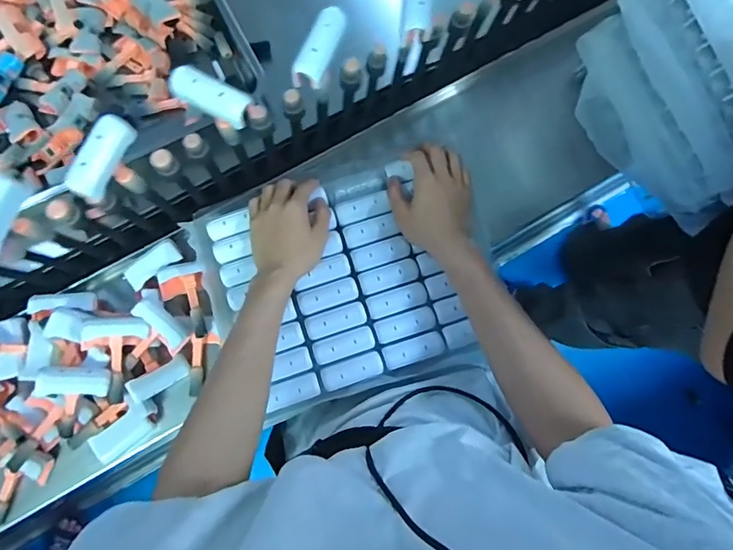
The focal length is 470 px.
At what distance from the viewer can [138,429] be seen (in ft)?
2.023

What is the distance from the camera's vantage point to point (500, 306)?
52.3 cm

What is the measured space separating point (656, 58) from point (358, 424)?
549 millimetres

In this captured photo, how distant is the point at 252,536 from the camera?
316mm

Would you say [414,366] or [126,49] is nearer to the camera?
[414,366]

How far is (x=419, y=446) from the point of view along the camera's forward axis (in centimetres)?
45.7

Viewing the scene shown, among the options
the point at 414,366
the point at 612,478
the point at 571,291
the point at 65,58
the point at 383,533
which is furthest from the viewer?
the point at 571,291

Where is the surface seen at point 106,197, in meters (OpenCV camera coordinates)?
(-0.284, -0.084, 0.501)

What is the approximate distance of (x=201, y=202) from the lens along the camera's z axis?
646 millimetres

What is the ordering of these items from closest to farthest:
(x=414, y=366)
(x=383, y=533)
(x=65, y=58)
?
(x=383, y=533), (x=414, y=366), (x=65, y=58)

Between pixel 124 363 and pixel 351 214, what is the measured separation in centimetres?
34.6

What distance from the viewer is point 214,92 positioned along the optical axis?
431mm

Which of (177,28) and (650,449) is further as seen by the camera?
(177,28)

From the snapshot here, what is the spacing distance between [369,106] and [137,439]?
54.7 centimetres

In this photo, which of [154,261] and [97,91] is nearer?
[154,261]

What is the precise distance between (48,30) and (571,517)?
2.975 ft

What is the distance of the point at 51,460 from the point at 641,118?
90.0cm

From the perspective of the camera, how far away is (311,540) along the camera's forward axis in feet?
1.056

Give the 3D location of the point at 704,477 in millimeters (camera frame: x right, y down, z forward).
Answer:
(277, 166, 407)

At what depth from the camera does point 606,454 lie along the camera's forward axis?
1.371 feet

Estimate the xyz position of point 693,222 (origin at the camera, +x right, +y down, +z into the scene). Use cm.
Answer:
(41.6, -6.8, 61.8)

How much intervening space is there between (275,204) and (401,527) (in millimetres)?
375

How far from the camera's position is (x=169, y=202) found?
0.617 metres
